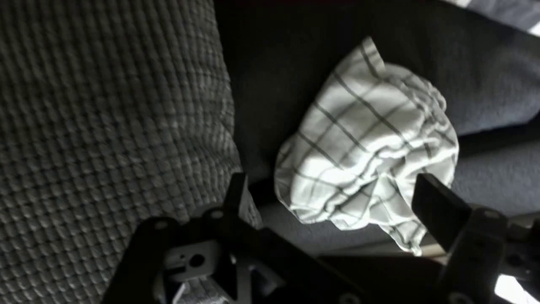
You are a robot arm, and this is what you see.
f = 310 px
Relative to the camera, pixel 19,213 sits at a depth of 9.5 inches.
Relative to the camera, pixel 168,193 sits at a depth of 10.9 inches.
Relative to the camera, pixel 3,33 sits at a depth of 9.3 inches.
